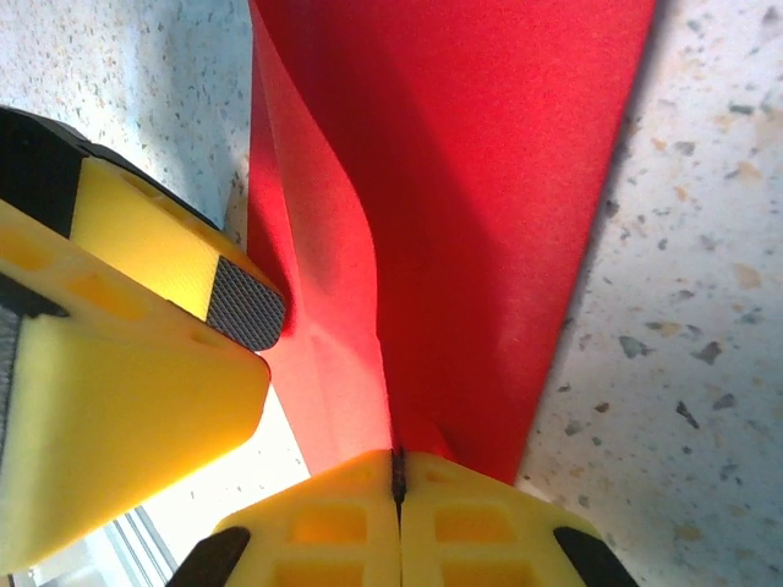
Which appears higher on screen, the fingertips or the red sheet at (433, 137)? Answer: the red sheet at (433, 137)
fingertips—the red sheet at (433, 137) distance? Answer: approximately 64 mm
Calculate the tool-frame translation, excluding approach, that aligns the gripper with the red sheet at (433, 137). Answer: 6 mm to the right, 60 mm up
